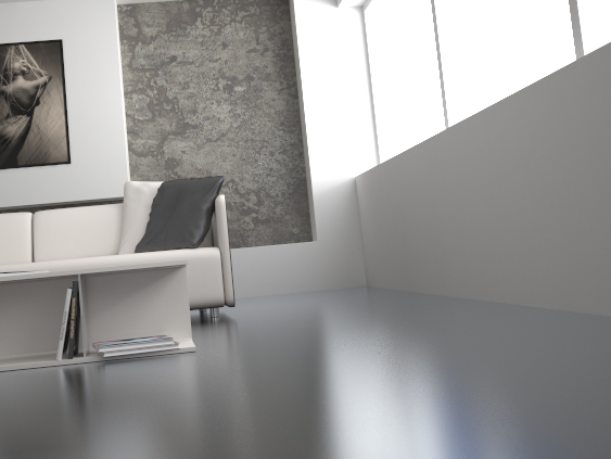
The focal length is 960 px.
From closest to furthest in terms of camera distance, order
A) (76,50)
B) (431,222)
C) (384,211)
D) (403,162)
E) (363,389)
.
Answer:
1. (363,389)
2. (431,222)
3. (403,162)
4. (384,211)
5. (76,50)

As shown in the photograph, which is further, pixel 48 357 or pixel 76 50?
pixel 76 50

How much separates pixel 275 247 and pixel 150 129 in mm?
1428

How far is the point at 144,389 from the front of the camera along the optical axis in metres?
2.41

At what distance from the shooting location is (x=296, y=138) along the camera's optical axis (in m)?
7.93

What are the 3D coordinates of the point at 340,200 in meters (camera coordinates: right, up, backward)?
(0.28, 0.24, -7.67)

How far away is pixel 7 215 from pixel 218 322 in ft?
5.63

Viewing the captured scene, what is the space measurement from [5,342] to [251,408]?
1.81m

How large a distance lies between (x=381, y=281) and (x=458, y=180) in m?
2.31

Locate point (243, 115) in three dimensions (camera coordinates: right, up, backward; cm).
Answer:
(-51, 95, -788)

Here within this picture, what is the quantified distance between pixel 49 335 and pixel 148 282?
16.0 inches

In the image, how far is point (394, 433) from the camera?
5.17 feet

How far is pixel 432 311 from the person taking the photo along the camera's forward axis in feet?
13.8

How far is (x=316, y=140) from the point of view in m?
7.66

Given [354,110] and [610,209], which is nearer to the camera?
[610,209]

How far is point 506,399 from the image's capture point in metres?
1.80

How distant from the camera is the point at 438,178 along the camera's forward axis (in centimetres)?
520

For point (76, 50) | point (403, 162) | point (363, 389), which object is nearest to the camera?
point (363, 389)

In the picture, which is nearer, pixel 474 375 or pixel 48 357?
pixel 474 375

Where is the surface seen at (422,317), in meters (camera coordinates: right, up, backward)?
(0.47, -0.35, -3.94)

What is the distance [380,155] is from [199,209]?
2706mm

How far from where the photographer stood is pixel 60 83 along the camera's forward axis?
743 cm

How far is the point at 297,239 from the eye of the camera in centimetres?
790
